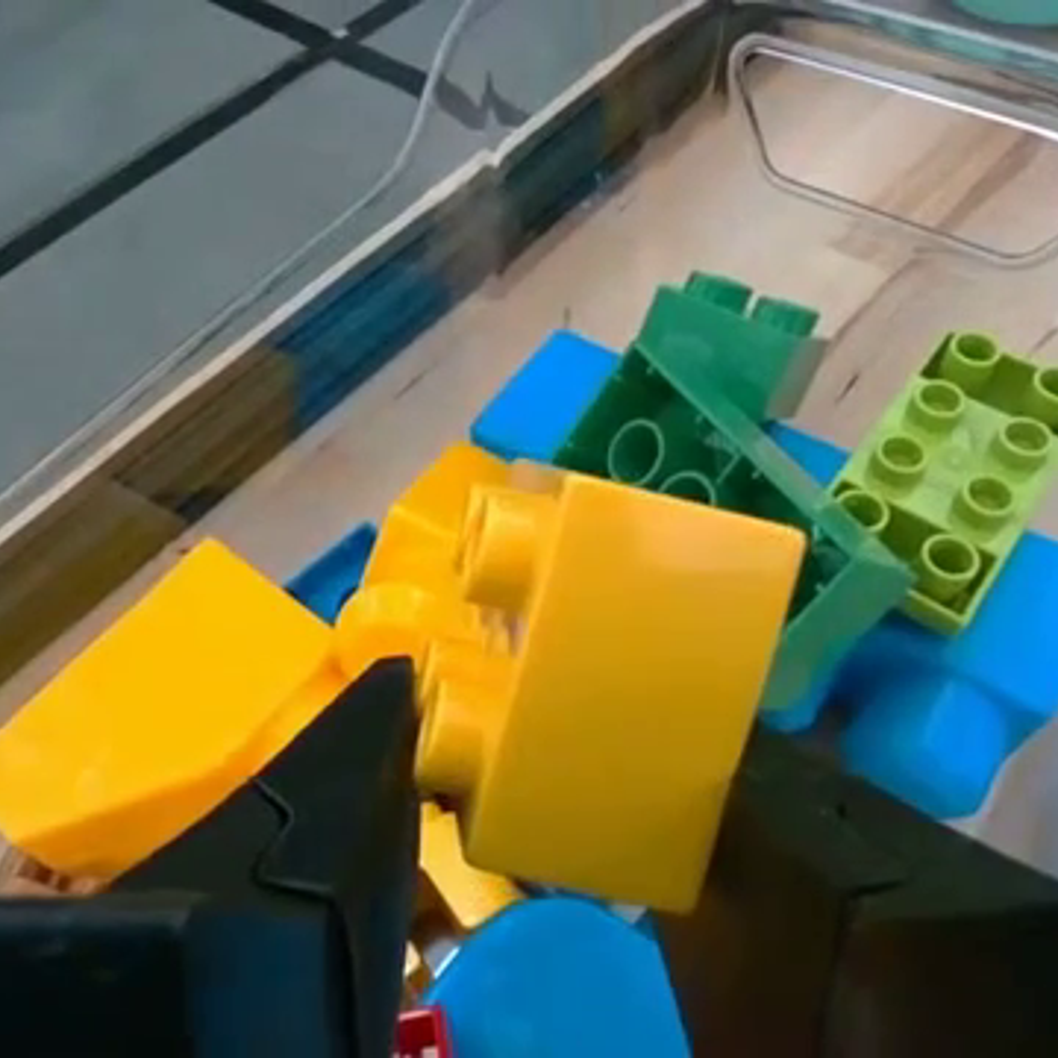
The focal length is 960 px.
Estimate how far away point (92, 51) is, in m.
2.14
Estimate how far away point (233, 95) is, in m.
1.98
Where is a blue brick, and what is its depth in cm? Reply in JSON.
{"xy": [965, 662], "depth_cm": 17.7}
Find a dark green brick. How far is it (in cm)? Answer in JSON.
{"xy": [700, 412], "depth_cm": 17.0}
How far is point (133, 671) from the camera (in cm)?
17.2
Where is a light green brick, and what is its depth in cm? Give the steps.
Position in the image: (980, 442)
Opposite edges: (881, 423), (1030, 516)
Apparent size = √((1030 − 881)² + (516 − 423)²) = 176 px
Actual size ≈ 3.1 cm
Depth = focal length × actual size ÷ apparent size = 960 × 3.1 ÷ 176 = 16.9 cm
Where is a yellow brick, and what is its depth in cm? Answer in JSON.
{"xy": [612, 677], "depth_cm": 7.7}
